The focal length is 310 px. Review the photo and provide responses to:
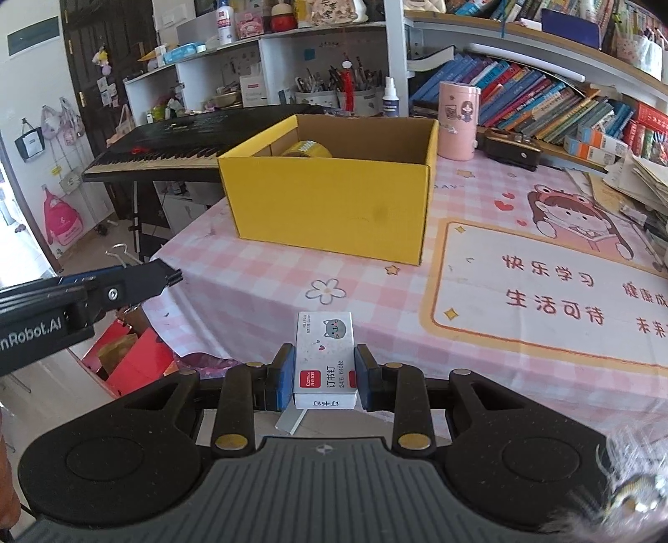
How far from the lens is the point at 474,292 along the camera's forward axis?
0.295 metres

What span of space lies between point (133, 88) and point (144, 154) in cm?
58.3

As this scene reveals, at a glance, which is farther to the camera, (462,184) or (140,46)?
(140,46)

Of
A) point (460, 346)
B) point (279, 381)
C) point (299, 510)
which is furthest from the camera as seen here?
point (460, 346)

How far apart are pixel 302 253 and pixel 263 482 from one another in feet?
1.087

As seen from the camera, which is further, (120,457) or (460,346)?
(460,346)

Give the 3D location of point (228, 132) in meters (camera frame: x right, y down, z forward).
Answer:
(-0.250, -0.389, 0.745)

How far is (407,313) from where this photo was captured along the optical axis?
286 millimetres

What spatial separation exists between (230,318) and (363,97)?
753 millimetres

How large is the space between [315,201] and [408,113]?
20.28 inches

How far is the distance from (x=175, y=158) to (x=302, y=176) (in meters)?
0.598

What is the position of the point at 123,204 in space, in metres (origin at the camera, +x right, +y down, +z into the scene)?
(-1.598, -0.588, 2.096)

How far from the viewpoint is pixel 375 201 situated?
0.299m

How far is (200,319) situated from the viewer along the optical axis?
448mm

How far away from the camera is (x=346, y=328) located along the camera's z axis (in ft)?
0.479

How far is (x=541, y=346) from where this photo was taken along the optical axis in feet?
0.769

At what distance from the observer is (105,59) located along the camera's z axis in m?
1.183

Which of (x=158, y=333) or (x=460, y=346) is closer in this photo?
(x=460, y=346)

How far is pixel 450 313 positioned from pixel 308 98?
2.761ft

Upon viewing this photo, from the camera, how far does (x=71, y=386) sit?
750 mm

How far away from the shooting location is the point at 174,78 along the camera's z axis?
113.4 centimetres

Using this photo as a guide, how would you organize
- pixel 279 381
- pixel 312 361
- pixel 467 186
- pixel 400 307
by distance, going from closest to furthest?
pixel 279 381 → pixel 312 361 → pixel 400 307 → pixel 467 186

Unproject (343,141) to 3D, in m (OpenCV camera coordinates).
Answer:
(0.036, -0.221, 0.473)
